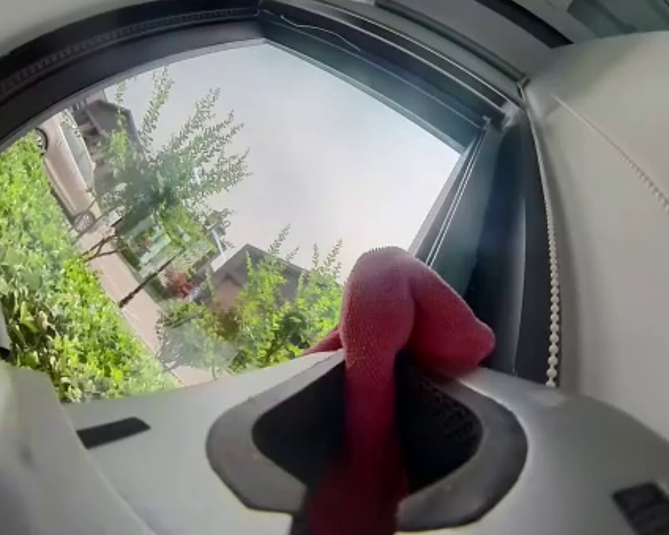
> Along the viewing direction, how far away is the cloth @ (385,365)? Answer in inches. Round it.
4
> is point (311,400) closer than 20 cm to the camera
yes
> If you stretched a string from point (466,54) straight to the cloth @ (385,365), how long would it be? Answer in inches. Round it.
42
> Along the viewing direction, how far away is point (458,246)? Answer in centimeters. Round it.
17
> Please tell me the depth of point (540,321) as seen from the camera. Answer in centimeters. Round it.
10
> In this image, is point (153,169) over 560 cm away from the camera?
no
